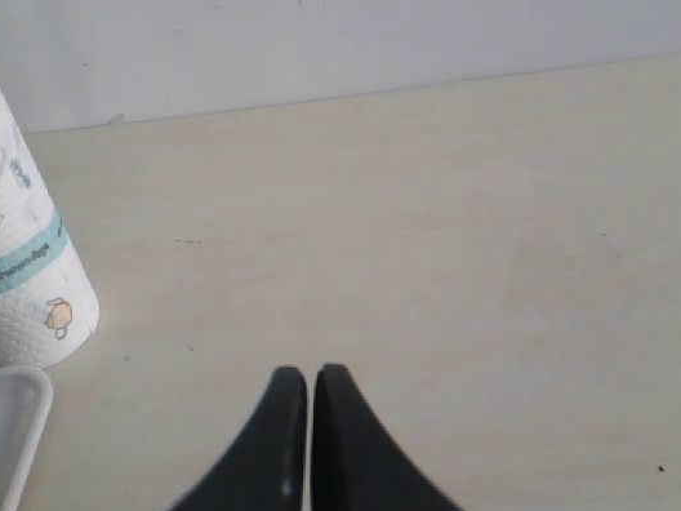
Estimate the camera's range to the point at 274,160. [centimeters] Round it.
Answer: 58 centimeters
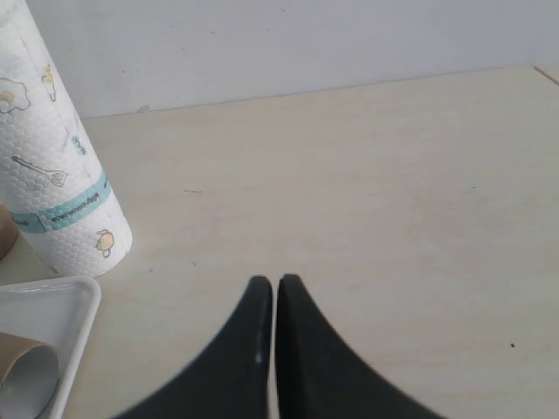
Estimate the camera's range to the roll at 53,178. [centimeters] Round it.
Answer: 33 centimeters
